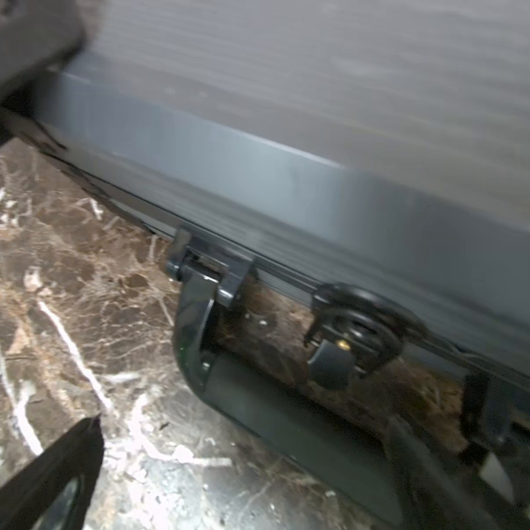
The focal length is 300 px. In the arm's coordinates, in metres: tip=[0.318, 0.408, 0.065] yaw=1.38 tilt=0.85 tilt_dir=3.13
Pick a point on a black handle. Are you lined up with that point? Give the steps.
Black handle: at (280, 413)
Where the gripper would land if lowered vertically: (259, 422)
Offset right in the image ≈ 0.010 m
Offset up in the image ≈ 0.003 m
Image right, in the arm's axes = (cos(yaw), sin(yaw)) = (cos(1.38), sin(1.38)) = (0.190, 0.982)
Image up, in the arm's axes = (-sin(yaw), cos(yaw)) = (-0.982, 0.190)
Move = offset right × image right + offset up × image up = 0.010 × (0.190, 0.982) + 0.003 × (-0.982, 0.190) = (-0.001, 0.010) m
New position = tip + move = (0.318, 0.408) + (-0.001, 0.010) = (0.317, 0.418) m
Length of the move = √((-0.001)² + 0.010²) = 0.010 m
Lined up (within 0.02 m)? 0.010 < 0.02, so yes
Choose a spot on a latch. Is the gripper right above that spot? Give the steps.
Latch: at (349, 330)
Where the gripper would land if lowered vertically: (259, 422)
Offset right in the image ≈ 0.034 m
Offset up in the image ≈ 0.028 m
Image right, in the arm's axes = (cos(yaw), sin(yaw)) = (cos(1.38), sin(1.38)) = (0.190, 0.982)
Image up, in the arm's axes = (-sin(yaw), cos(yaw)) = (-0.982, 0.190)
Move = offset right × image right + offset up × image up = 0.034 × (0.190, 0.982) + 0.028 × (-0.982, 0.190) = (-0.021, 0.039) m
New position = tip + move = (0.318, 0.408) + (-0.021, 0.039) = (0.297, 0.447) m
Length of the move = √((-0.021)² + 0.039²) = 0.044 m
Lined up (within 0.02 m)? 0.044 ≥ 0.02, so no
